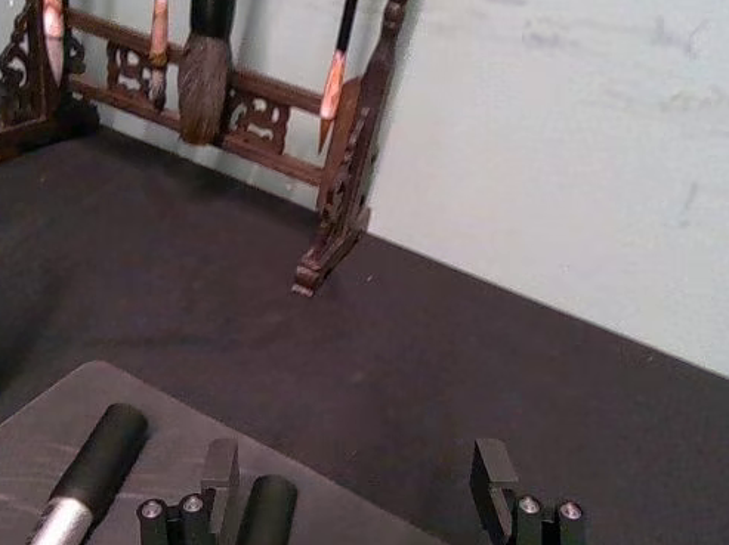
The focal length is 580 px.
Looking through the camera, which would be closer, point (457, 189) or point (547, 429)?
point (547, 429)

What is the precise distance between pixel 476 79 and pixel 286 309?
18.2cm

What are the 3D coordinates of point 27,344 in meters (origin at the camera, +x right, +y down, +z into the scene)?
(-0.164, 0.035, 0.273)

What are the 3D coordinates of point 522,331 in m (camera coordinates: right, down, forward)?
(0.100, 0.038, 0.377)

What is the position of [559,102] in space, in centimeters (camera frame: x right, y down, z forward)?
(11.5, -10.0, 34.9)

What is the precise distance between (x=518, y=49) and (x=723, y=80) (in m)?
0.107

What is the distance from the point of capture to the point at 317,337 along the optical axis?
1.072ft

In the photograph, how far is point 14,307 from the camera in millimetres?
290

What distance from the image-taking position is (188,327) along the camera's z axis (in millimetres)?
309

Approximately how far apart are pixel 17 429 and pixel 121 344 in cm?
6.5

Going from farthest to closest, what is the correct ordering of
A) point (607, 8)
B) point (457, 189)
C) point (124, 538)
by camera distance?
point (457, 189)
point (607, 8)
point (124, 538)

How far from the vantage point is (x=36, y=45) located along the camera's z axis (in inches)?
15.18

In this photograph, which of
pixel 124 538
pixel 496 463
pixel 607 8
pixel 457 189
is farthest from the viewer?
pixel 457 189

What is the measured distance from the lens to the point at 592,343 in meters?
0.383

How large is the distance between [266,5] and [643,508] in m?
0.370

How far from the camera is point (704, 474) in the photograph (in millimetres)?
307

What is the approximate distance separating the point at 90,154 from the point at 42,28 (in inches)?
3.78

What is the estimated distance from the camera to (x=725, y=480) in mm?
306

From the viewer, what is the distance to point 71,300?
305 millimetres

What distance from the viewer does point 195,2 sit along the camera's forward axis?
0.319m

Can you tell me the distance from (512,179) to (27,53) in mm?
342

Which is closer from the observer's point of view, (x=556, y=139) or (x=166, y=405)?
(x=166, y=405)

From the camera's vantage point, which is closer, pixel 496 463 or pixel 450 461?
pixel 496 463
